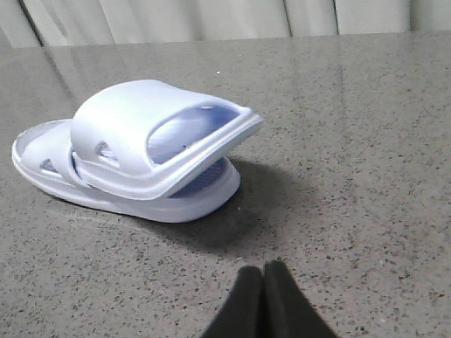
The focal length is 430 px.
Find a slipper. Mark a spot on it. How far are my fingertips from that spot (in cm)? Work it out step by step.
Where the fingertips would meet: pixel (266, 295), depth ≈ 11.7 cm
Slipper: pixel (141, 149), depth ≈ 25.2 cm
Forward = object depth − fingertip depth = 25.2 − 11.7 = 13.5 cm
Right of the fingertips ≈ -7.3 cm
Down from the fingertips ≈ -4.9 cm
Total distance = √(forward² + right² + down²) = √(13.5² + (-7.3)² + (-4.9)²) = 16.1 cm
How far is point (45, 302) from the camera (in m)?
0.29
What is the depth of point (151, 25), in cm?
74.7
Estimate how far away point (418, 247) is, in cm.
26.3
